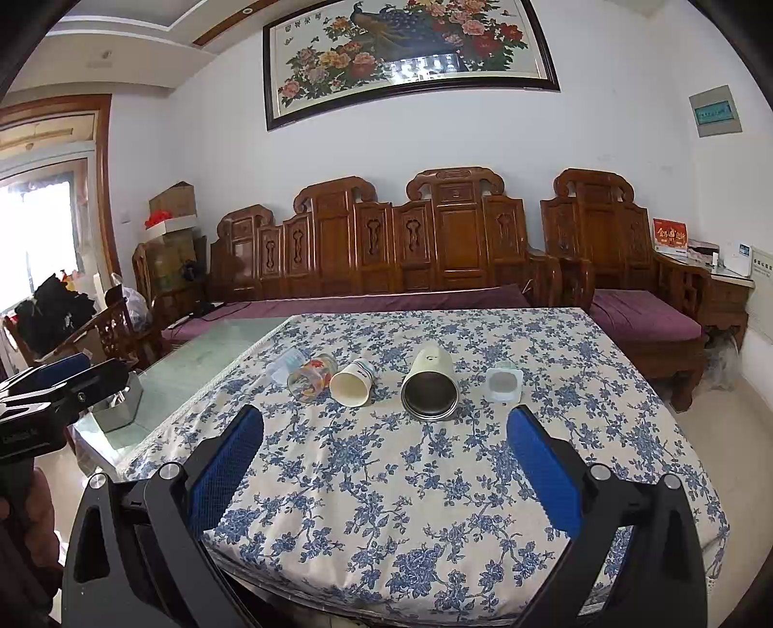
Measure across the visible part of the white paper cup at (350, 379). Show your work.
Physical size ~ 6.7 cm
Edges: (341, 370), (368, 397)
Apparent size = sqrt((368 - 341)**2 + (397 - 370)**2) = 38 px
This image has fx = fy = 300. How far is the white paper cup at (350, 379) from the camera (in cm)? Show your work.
Depth = focal length * physical size / apparent size = 300 * 6.7 / 38 = 52.9 cm
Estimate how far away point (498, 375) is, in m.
0.461
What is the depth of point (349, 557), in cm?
24.8
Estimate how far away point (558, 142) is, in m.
1.185
